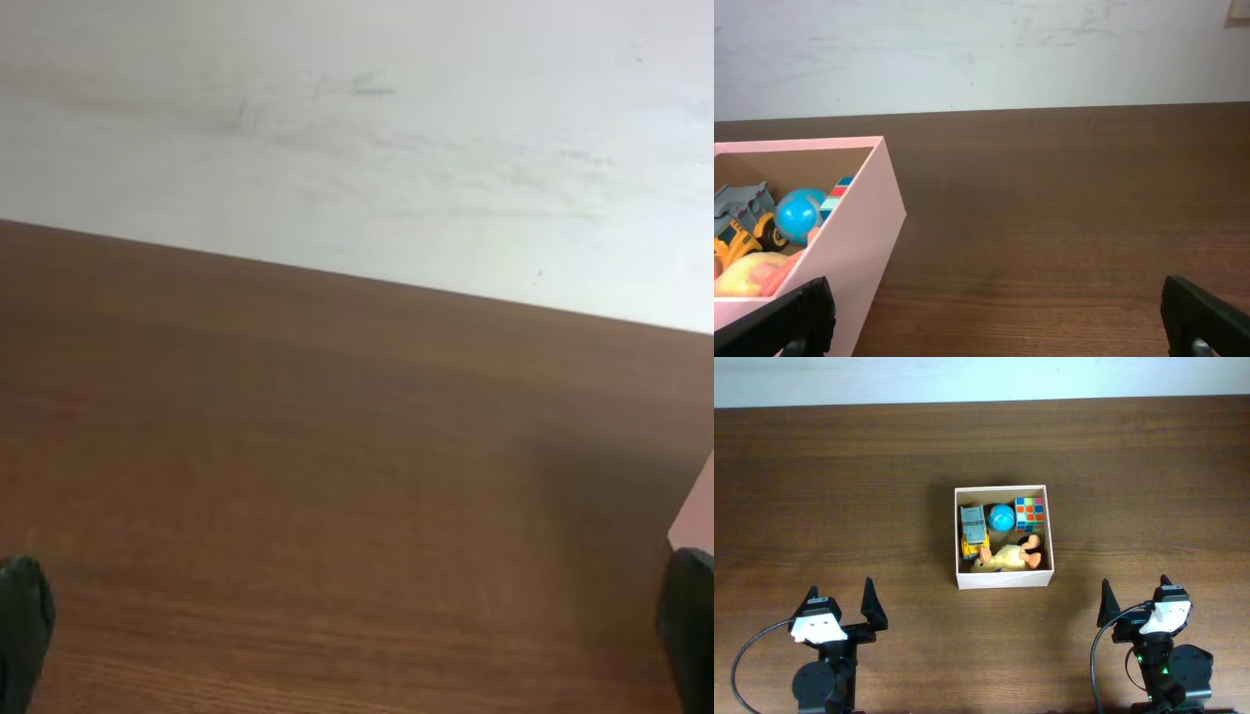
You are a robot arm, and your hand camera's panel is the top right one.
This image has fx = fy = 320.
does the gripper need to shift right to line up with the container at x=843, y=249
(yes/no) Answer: no
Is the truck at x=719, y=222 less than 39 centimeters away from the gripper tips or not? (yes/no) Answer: yes
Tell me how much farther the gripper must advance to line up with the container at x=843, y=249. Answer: 124 millimeters
